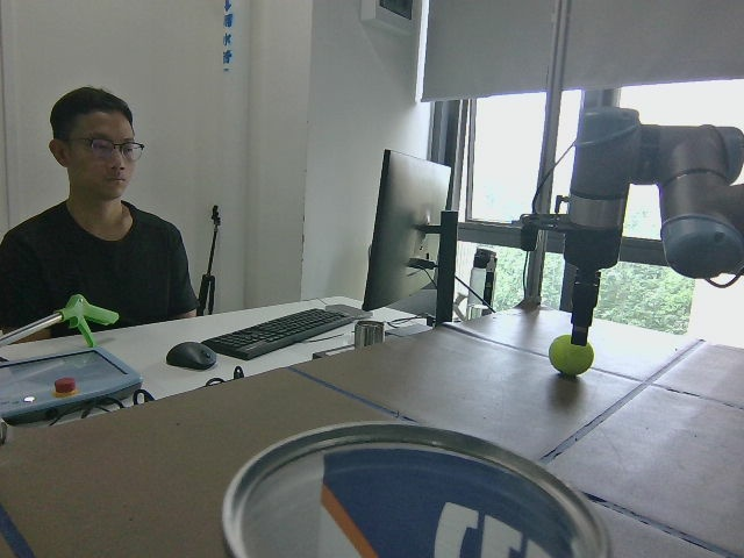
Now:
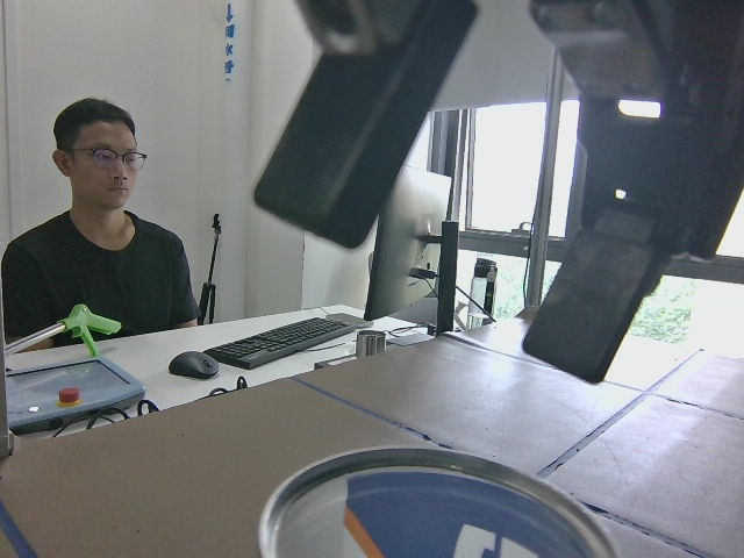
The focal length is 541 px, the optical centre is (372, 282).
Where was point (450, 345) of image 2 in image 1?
[449, 336]
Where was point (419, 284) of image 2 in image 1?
[418, 274]
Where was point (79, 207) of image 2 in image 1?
[76, 197]
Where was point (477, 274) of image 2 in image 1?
[476, 265]
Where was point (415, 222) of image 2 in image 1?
[414, 212]
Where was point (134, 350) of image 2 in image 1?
[131, 341]
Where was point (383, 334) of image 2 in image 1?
[381, 324]
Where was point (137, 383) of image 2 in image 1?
[134, 373]
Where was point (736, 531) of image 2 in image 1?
[736, 521]
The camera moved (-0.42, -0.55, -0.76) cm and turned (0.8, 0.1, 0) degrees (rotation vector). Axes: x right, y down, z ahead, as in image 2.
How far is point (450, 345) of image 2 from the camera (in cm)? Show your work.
Same point in image 1: (449, 336)
Lens distortion: small
Corrected for the turn = (449, 336) rotated by (-0.8, -0.1, 0) degrees = (448, 344)
Shift in x = 448 - 450 = -2 px, too small to triangulate
Estimated depth ~ 106.3 cm
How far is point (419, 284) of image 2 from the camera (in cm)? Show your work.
Same point in image 1: (418, 274)
Lens distortion: small
Corrected for the turn = (418, 274) rotated by (-0.8, -0.1, 0) degrees = (417, 282)
Shift in x = 417 - 419 = -2 px, too small to triangulate
Estimated depth ~ 131.6 cm
